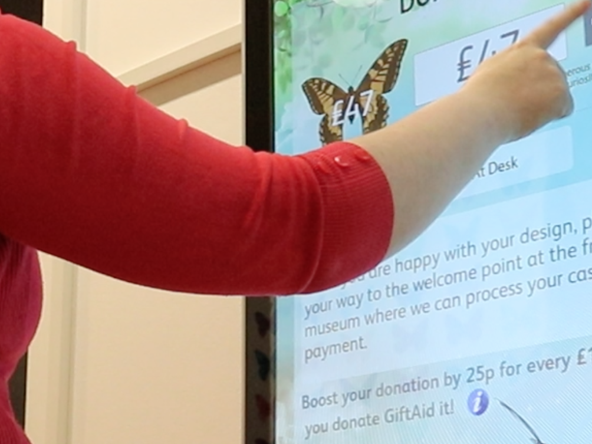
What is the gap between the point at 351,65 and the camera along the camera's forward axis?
152 cm

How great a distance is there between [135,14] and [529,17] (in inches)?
37.4

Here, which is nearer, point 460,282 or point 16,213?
point 16,213

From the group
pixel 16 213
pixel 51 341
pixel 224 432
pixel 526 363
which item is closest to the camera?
pixel 16 213

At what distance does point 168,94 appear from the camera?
2037mm

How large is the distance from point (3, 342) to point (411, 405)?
54cm

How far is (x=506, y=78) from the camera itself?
3.46ft

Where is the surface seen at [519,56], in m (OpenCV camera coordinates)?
(0.18, -0.13, 1.07)

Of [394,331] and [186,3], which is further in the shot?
[186,3]

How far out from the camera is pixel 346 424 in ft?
4.73

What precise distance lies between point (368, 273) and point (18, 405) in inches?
57.6

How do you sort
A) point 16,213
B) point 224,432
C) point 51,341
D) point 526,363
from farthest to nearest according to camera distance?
point 51,341 > point 224,432 > point 526,363 > point 16,213

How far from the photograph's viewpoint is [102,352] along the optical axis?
6.73 ft

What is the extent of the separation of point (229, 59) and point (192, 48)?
70 millimetres

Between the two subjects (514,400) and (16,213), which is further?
(514,400)

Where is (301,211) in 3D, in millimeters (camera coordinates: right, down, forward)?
(4, -7, 926)

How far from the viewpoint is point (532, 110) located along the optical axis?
3.47ft

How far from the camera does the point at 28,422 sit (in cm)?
211

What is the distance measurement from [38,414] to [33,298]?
3.78 ft

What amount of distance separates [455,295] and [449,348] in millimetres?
52

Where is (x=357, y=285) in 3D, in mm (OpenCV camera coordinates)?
(67, 69, 1481)

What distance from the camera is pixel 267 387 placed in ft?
5.05

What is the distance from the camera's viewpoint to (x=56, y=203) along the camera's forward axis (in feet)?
2.89
